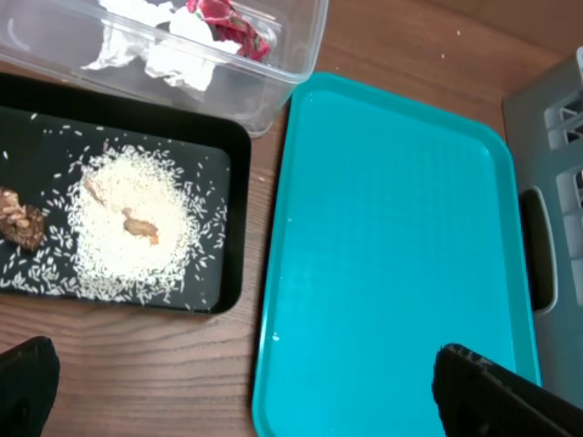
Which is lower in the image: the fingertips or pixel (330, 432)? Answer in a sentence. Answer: Pixel (330, 432) is lower in the image.
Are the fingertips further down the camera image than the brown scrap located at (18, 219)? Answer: Yes.
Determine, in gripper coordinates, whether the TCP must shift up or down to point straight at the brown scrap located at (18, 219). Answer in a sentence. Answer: For pointing at the brown scrap located at (18, 219), the required vertical shift in the gripper frame is down.
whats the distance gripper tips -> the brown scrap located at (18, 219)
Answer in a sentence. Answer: The brown scrap located at (18, 219) is located 283 millimeters from the end effector's fingertips.
